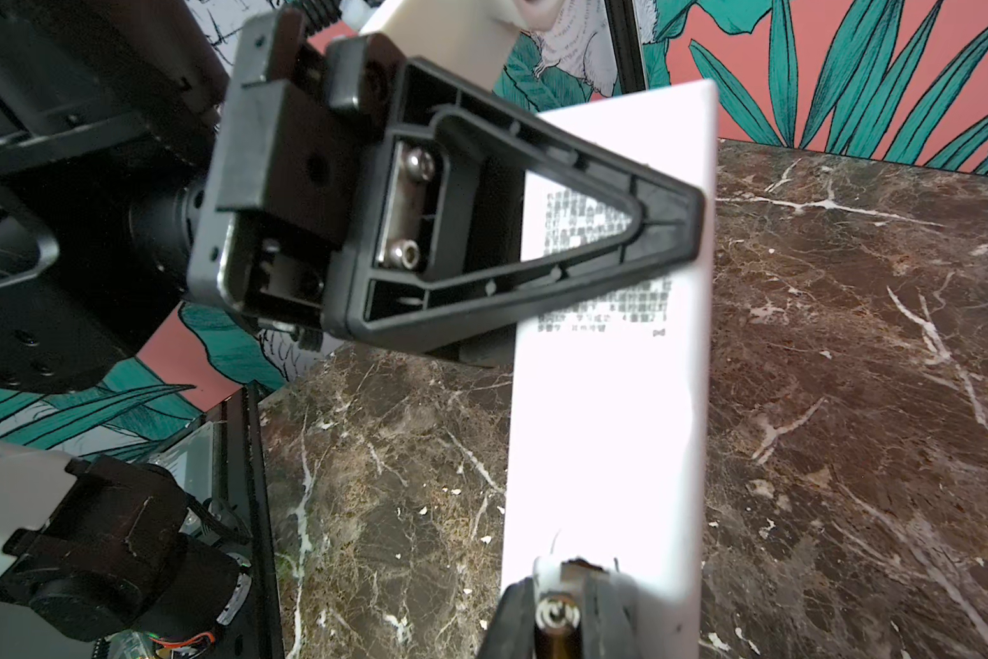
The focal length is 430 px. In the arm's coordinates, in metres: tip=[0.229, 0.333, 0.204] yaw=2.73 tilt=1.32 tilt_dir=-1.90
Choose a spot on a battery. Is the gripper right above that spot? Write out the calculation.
Battery: at (557, 658)
Where the gripper would land: (550, 604)
Error right in the image ≈ 0.005 m
Error up in the image ≈ -0.013 m
Image right, in the arm's axes = (cos(yaw), sin(yaw)) = (cos(2.73), sin(2.73)) = (-0.916, 0.400)
Image up, in the arm's axes = (-sin(yaw), cos(yaw)) = (-0.400, -0.916)
Move = error right · image right + error up · image up = 0.005 · (-0.916, 0.400) + (-0.013) · (-0.400, -0.916) = (0.001, 0.014) m
Goal = tip + move = (0.229, 0.333) + (0.001, 0.014) = (0.230, 0.347) m
Distance to move = √(0.001² + 0.014²) = 0.014 m
Lined up (within 0.02 m)? 0.014 < 0.02, so yes
